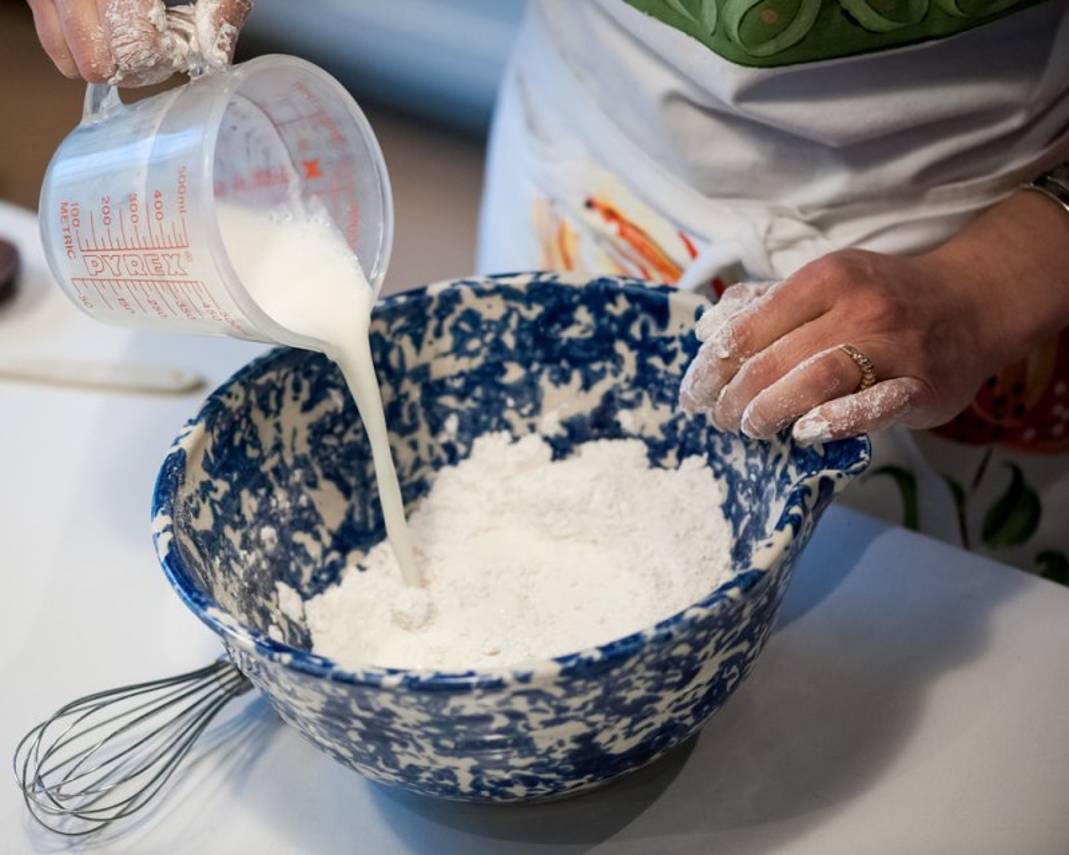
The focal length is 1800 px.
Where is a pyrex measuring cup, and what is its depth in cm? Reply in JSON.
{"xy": [179, 185], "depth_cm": 65.4}
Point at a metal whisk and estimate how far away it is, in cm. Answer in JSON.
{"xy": [118, 747], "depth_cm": 71.8}
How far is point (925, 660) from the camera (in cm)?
73.0
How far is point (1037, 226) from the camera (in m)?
0.788
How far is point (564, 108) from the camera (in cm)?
88.7
